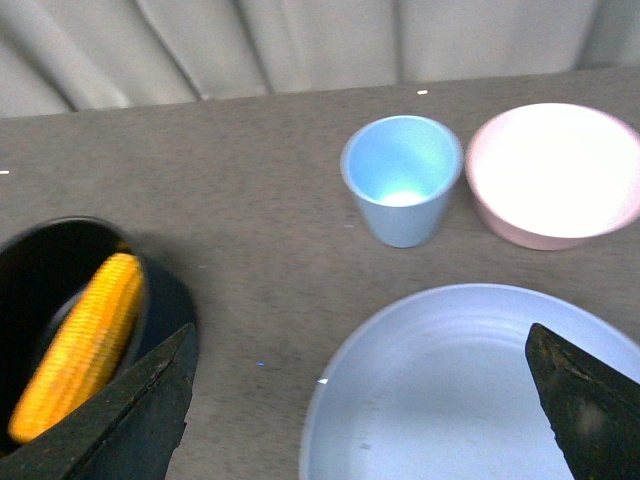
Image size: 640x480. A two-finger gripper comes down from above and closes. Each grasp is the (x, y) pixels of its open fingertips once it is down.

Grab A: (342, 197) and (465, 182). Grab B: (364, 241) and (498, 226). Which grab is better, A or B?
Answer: A

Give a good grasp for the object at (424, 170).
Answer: [[340, 189], [465, 178]]

